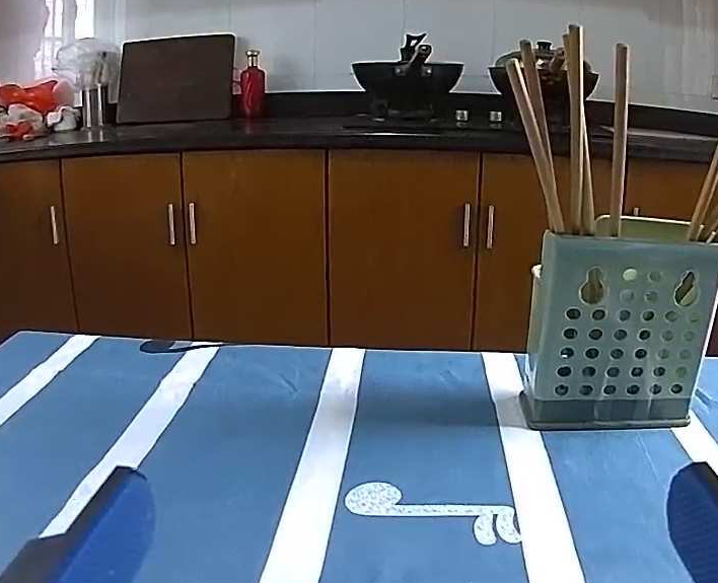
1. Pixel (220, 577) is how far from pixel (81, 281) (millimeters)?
Around 1585 millimeters, point to point.
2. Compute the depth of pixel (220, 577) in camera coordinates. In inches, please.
11.2 inches.
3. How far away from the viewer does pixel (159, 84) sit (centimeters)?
About 199.4 centimeters from the camera.
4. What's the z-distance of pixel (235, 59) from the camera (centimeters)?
Approximately 201.9 centimeters.
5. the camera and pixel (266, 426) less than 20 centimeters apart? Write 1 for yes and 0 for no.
0
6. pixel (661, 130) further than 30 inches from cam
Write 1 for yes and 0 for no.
1
